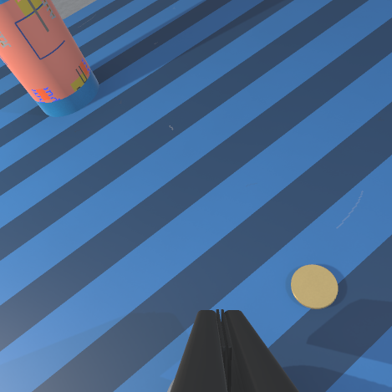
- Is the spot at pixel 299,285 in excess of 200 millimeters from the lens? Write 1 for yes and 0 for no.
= 0
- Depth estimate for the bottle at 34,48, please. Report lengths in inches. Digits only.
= 8.9
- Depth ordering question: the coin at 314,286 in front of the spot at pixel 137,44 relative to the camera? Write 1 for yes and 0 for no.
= 1
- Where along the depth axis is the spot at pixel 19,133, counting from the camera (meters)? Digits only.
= 0.274
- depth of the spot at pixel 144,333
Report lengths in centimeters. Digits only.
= 15.6
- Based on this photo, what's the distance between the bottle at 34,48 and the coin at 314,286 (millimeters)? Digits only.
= 230
